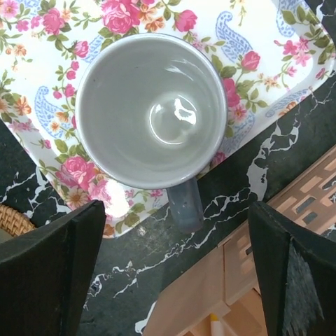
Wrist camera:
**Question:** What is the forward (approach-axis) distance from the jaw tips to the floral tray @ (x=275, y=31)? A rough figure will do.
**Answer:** 12 cm

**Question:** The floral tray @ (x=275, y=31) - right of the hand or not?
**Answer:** yes

